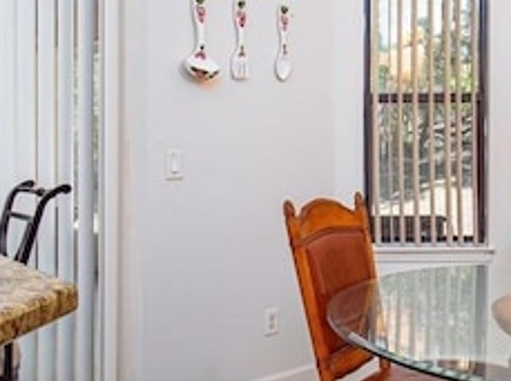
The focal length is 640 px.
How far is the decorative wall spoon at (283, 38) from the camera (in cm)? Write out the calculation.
Edges: (283, 4), (282, 81)
Actual span across the line of sight ≈ 35.3 cm
Apparent span = √((283 - 282)² + (81 - 4)²) = 77 px
Depth = focal length × actual span / apparent span = 640 × 35.3 / 77 = 293.4 cm
